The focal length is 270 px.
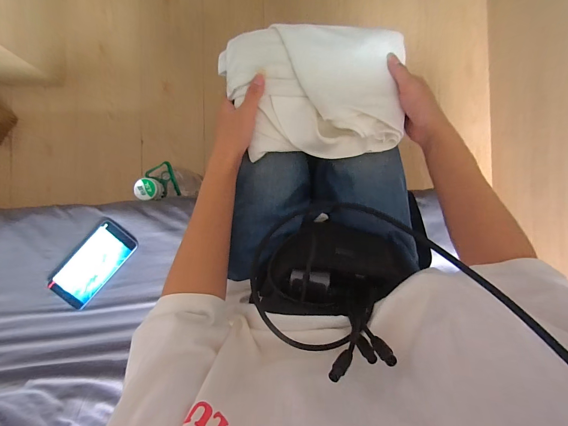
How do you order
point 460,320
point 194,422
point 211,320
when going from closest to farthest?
point 194,422 → point 460,320 → point 211,320

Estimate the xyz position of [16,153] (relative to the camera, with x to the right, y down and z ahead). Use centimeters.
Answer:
(-85.5, -19.0, 85.1)

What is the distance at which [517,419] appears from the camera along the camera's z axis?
0.156 m

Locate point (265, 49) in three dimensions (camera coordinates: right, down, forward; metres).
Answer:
(-0.027, -0.231, 0.377)

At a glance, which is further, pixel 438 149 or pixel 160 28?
pixel 160 28

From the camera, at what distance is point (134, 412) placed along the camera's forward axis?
0.677ft

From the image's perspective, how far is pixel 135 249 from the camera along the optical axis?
0.522m

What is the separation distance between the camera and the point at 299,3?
91.2 centimetres

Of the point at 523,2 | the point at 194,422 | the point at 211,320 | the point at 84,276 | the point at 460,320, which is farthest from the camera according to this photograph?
the point at 523,2

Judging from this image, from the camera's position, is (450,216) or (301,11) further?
(301,11)

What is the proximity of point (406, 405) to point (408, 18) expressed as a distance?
3.830 ft

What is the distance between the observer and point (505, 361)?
0.183 meters

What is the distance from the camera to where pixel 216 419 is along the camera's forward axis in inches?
8.17

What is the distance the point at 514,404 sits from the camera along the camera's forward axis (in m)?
0.162

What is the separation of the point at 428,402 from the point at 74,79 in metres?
1.150

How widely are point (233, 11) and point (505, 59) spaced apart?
91.1 centimetres

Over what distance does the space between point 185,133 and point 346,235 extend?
71.4cm

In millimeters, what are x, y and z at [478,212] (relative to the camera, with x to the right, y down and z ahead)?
(245, 0, 335)

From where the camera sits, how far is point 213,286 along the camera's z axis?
1.098ft

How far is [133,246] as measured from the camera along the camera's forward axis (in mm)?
519

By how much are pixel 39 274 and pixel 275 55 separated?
581 millimetres

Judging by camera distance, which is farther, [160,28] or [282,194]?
[160,28]

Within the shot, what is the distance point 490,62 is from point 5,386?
1568 mm
